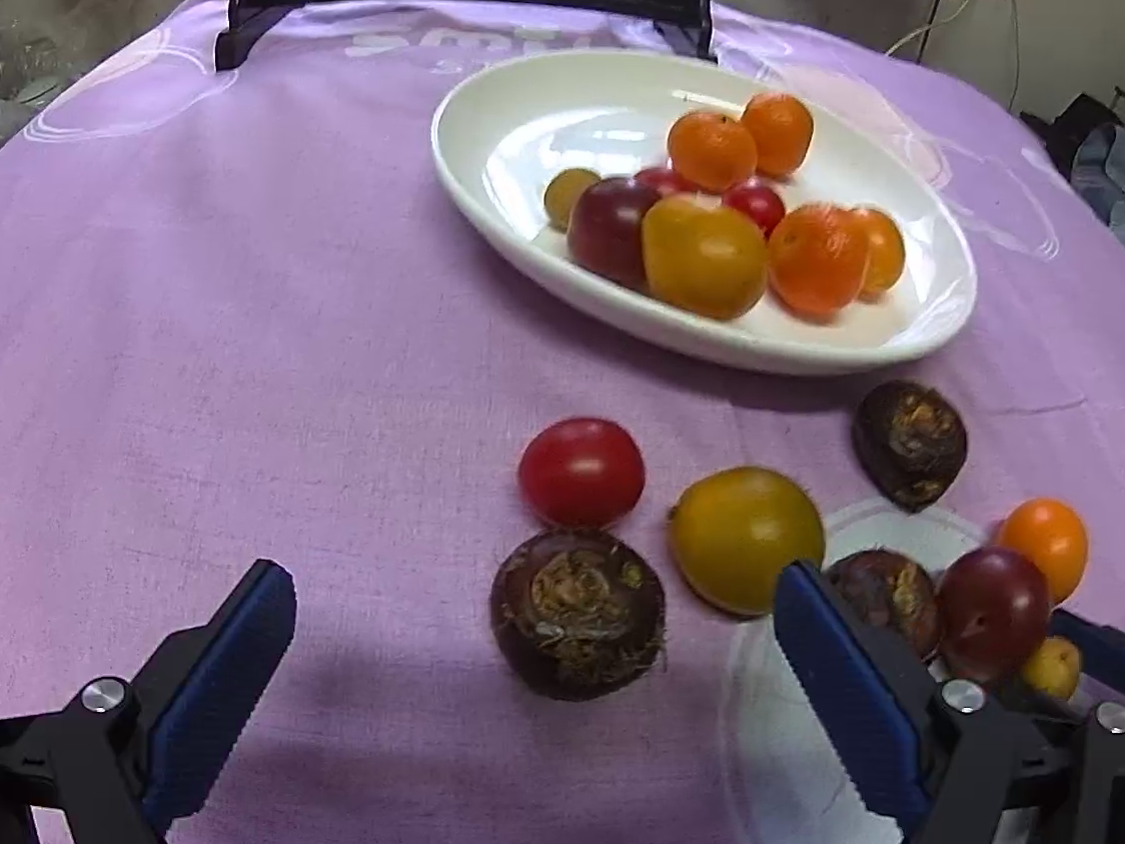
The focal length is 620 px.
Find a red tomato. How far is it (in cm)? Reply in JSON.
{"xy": [583, 475], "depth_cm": 15.3}
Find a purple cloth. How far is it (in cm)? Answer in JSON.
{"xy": [210, 325], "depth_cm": 19.6}
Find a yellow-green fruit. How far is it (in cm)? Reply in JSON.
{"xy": [739, 525], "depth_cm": 14.2}
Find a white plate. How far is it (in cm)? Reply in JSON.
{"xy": [532, 117], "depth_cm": 29.5}
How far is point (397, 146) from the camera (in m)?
0.278
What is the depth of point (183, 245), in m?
0.220
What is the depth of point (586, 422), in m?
0.164
